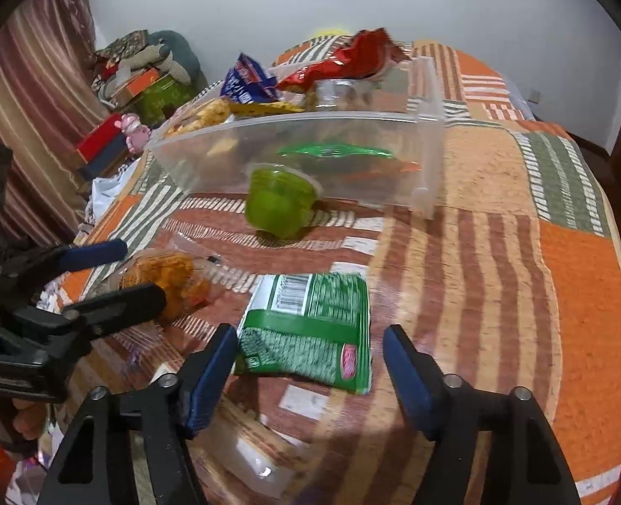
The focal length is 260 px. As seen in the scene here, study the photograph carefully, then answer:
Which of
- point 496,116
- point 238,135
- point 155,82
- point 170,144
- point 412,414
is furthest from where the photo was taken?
point 155,82

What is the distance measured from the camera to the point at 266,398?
0.357ft

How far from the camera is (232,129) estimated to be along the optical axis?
0.158 m

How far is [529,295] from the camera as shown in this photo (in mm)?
109

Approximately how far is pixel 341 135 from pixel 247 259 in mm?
99

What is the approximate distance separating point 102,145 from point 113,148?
0.217 feet

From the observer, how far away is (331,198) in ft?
0.615

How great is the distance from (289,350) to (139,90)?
5.562 ft

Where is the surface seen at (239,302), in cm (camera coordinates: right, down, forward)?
(-4.2, 2.9, 14.8)

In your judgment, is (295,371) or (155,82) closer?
(295,371)

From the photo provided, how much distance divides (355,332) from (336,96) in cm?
14.8

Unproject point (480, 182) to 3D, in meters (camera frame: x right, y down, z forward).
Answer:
(0.134, -0.057, 0.168)

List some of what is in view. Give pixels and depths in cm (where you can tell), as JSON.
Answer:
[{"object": "patchwork cloth", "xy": [505, 281], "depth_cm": 11.9}, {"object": "green packet", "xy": [312, 323], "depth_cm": 11.1}, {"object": "green jelly cup", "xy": [281, 205], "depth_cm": 16.8}, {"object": "clear plastic bin", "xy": [430, 125]}]

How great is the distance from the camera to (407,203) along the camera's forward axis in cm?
16.8

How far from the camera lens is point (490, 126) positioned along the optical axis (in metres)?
0.201

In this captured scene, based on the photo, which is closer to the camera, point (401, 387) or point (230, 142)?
point (401, 387)

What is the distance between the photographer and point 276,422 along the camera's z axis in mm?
100

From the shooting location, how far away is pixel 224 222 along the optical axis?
20.4cm
